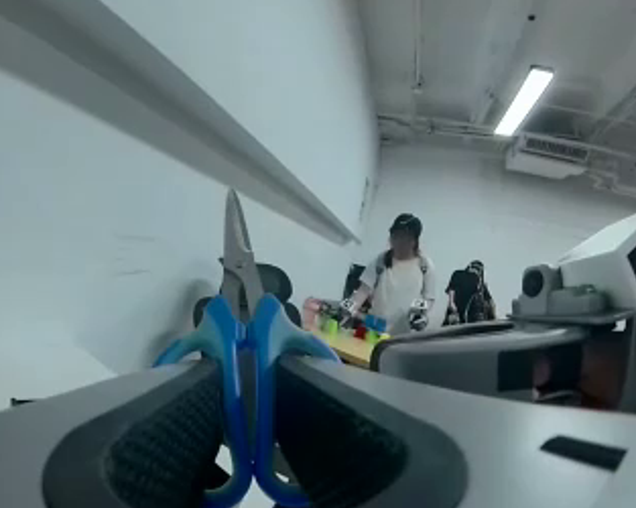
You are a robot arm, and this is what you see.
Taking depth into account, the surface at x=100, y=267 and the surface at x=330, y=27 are 1.67 meters apart.
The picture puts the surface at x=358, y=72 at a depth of 2.38 meters.
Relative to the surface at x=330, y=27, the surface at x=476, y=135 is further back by 2.61 meters.
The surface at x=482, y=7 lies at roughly 2.03 meters from the camera.
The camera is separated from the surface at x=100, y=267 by 0.64 meters.
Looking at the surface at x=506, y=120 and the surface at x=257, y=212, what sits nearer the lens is the surface at x=257, y=212.
